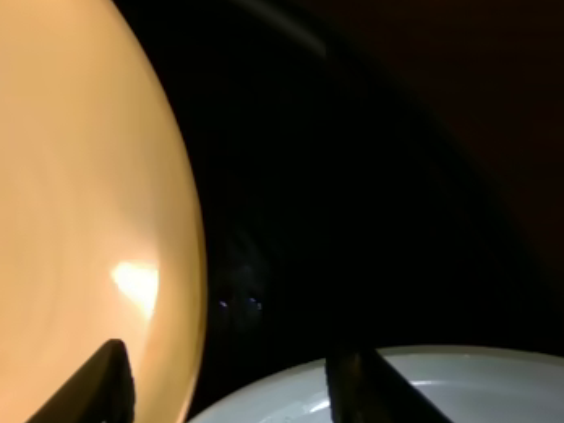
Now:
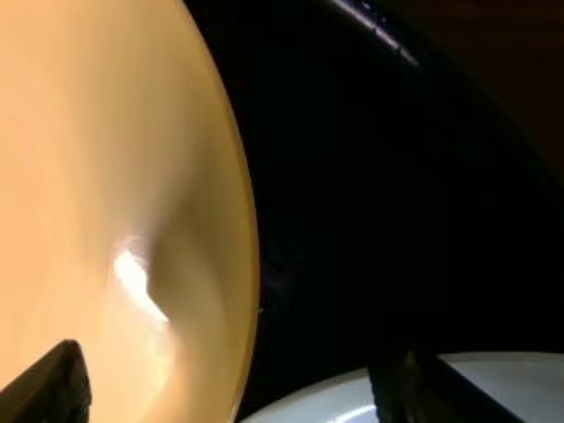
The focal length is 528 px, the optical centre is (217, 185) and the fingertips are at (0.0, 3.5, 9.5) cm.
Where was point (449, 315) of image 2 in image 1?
[393, 302]
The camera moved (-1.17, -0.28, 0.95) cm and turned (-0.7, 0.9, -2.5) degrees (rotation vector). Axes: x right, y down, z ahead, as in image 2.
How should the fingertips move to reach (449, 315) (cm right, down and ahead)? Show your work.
Same point in image 1: (393, 302)
Lens distortion: small
Corrected for the turn = (393, 302) rotated by (0.7, -0.9, 2.5) degrees = (378, 302)
Shift in x = 378 - 449 = -71 px
Pixels from centre = 378 - 217 = 161 px
Depth = (focal length * move right - pixels from centre * move ahead) / shift = (528 * (-1.17) - 161 * 0.95) / (-71) = (-617.76 - 152.95) / (-71) = -770.71 / (-71) = 10.9 cm
Right of the camera = (x - centre x) * depth / focal length = (449 - 217) * 10.9 / 528 = 4.8 cm
Down from the camera = (y - centre y) * depth / focal length = (315 - 185) * 10.9 / 528 = 2.7 cm
Offset = (right, down, depth) - fingertips = (4.8, 2.7, 10.9) - (0.0, 3.5, 9.5) = (4.8, -0.8, 1.4) cm
Between the fingers? no
